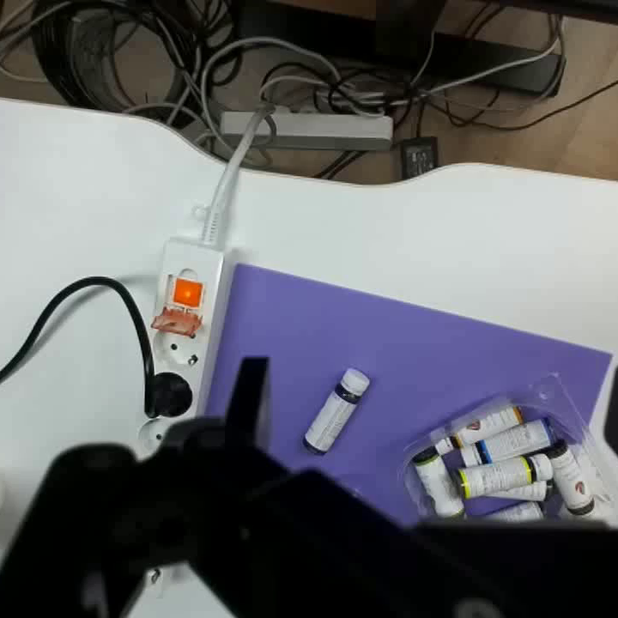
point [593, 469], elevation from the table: 3.1 cm.
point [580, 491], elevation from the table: 3.3 cm.
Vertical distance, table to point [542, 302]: 0.0 cm.
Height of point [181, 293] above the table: 3.8 cm.
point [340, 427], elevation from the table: 2.2 cm.
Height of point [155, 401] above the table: 5.5 cm.
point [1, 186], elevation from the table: 0.0 cm.
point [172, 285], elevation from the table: 3.8 cm.
